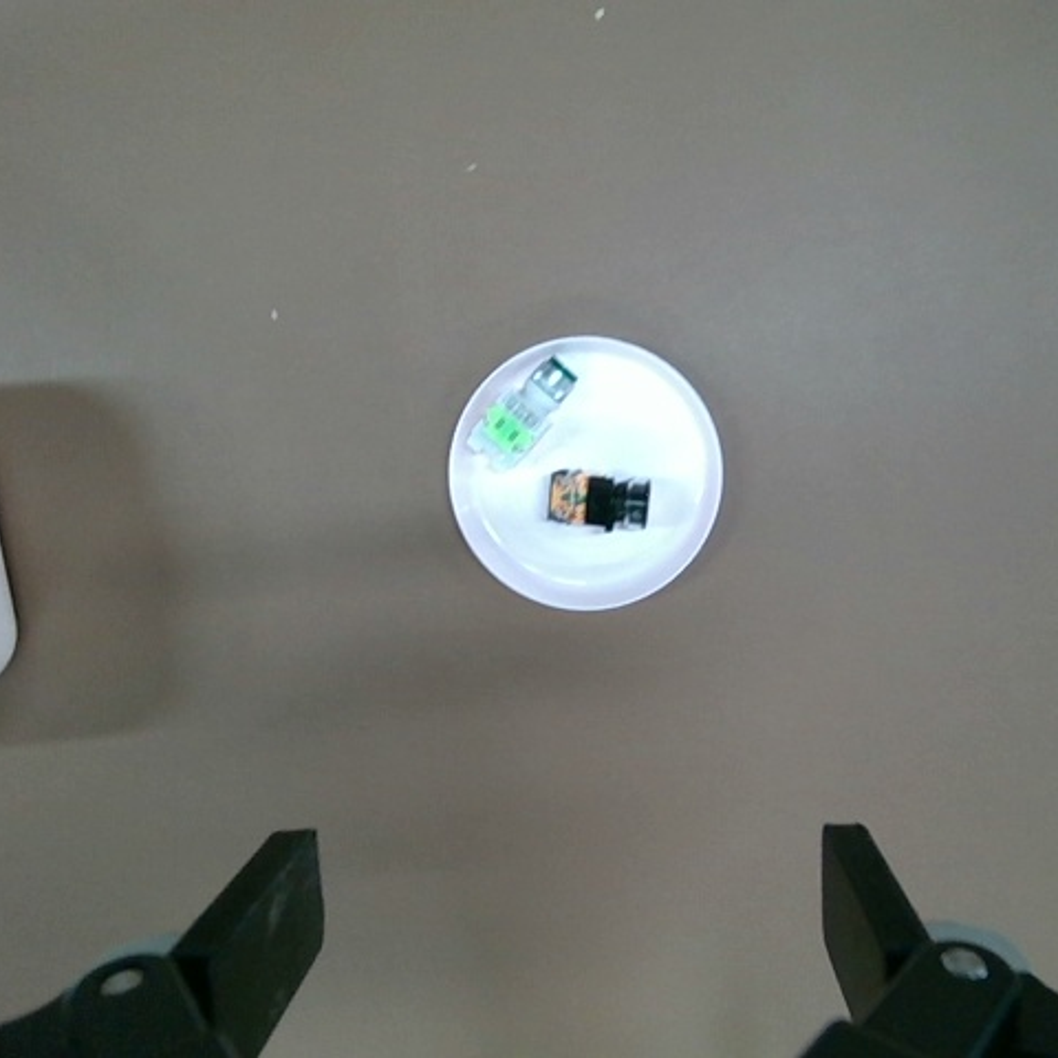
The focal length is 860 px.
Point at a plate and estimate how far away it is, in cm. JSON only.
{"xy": [633, 419], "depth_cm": 58.3}
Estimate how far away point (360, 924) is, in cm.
64.5
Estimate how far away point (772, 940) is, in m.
0.642
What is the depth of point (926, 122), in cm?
55.7
